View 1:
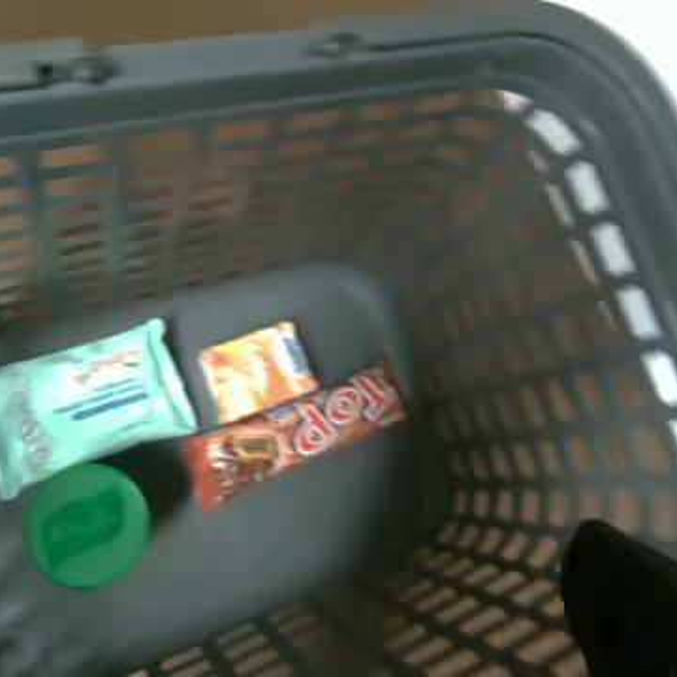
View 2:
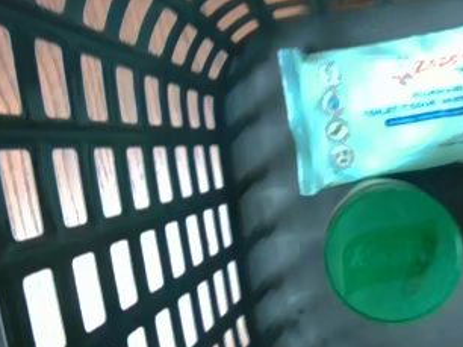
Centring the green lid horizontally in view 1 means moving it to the right.
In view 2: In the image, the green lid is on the right.
